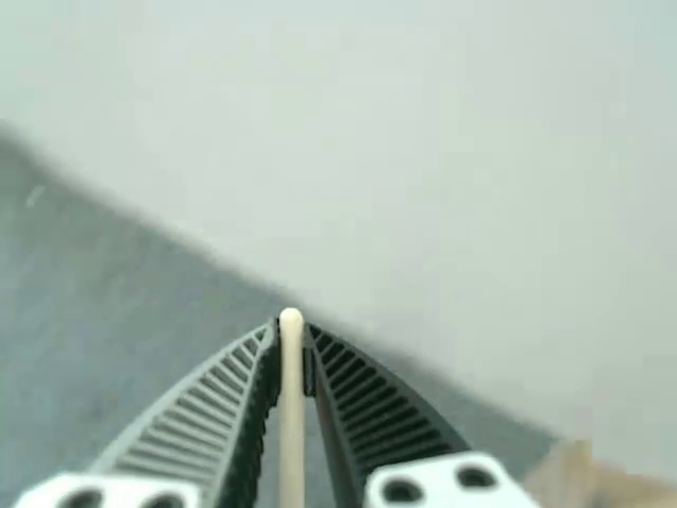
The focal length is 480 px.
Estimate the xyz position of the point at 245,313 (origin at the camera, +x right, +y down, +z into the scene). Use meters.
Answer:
(-0.076, 0.047, 0.397)

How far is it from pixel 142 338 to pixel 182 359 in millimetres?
34

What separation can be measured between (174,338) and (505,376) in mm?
290

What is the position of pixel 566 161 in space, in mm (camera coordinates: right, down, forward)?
(163, -68, 342)

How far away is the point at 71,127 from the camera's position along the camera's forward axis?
0.466m

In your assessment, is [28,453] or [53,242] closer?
[28,453]

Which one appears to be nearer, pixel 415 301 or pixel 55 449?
pixel 55 449

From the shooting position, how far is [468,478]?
75 millimetres

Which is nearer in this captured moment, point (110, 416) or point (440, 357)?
point (110, 416)

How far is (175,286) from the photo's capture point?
39.4 cm

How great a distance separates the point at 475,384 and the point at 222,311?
238mm

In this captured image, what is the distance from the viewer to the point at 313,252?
447 millimetres

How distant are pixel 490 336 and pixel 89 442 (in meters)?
0.320

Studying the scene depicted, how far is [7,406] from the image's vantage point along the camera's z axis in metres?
0.286

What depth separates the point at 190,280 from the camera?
15.87 inches

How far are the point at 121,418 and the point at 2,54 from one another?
39.7 centimetres

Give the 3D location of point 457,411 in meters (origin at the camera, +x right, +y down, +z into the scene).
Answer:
(0.105, 0.134, 0.417)

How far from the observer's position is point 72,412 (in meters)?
0.298

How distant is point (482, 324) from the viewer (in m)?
0.424

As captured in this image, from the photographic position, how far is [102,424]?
29.8 centimetres

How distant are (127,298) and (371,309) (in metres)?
0.211
